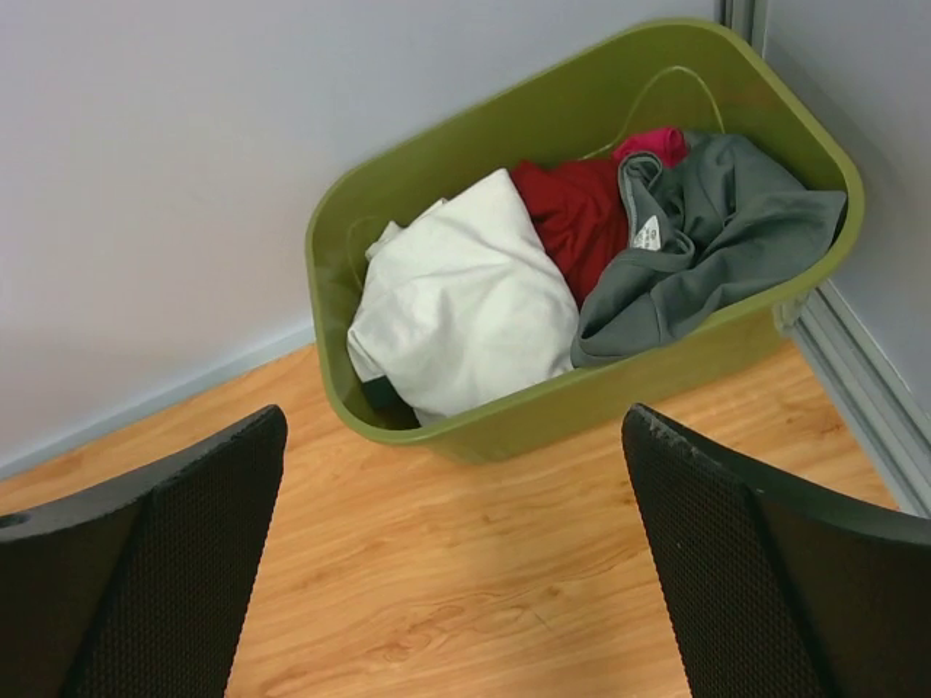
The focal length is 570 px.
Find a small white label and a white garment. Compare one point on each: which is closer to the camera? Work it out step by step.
Small white label: pixel (648, 236), depth ≈ 40.5 cm
White garment: pixel (467, 316), depth ≈ 45.8 cm
Comparison: 40.5 < 45.8
Closer to the camera: small white label
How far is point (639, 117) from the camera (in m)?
0.523
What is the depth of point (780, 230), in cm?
35.1
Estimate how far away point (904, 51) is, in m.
0.318
